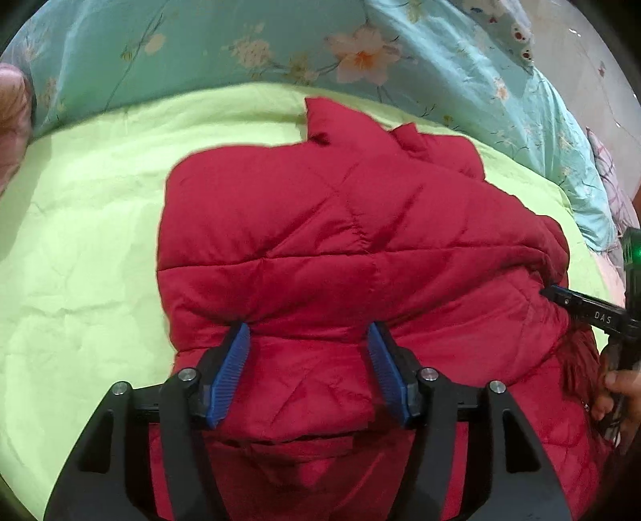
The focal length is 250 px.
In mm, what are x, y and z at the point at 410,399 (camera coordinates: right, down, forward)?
(32, 43, 65)

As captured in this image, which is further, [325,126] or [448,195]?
[325,126]

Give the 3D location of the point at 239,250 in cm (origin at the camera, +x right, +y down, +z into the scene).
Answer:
(-3.0, -0.5, 10.4)

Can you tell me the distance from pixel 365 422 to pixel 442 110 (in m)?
0.46

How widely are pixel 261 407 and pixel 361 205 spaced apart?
0.10 m

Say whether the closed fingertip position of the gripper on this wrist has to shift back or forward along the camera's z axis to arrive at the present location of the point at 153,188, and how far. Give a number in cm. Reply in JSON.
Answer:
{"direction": "forward", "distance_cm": 6.6}

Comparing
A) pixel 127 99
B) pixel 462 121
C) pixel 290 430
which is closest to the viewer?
pixel 290 430

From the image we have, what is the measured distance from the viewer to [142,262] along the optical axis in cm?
16.2

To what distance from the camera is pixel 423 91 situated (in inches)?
11.67

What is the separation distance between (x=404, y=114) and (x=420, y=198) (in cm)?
31.1

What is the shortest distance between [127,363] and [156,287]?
0.06m

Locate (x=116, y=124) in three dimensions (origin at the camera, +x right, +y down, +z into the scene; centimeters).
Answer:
(-26.5, -19.0, 22.2)

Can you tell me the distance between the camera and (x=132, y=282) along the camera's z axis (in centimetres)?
15.1

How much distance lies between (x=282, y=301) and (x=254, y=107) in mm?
272

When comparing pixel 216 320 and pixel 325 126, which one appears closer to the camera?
pixel 216 320

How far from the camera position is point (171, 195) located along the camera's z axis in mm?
118

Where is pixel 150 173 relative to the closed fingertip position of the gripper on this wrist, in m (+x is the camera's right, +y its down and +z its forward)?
(-0.160, -0.124, 0.072)

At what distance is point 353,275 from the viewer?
0.346 feet

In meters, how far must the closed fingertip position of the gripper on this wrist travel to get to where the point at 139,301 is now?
0.12

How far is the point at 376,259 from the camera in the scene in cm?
10.7

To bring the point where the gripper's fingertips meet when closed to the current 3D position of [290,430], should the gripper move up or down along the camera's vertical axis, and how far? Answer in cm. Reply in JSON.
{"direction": "down", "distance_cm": 3.3}

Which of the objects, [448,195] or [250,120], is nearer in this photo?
[448,195]

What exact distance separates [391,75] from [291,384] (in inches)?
15.68

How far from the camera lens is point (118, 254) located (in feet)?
0.52

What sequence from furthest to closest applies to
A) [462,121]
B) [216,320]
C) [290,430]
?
[462,121] > [216,320] > [290,430]

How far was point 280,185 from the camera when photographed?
114 mm

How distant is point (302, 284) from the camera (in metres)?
0.10
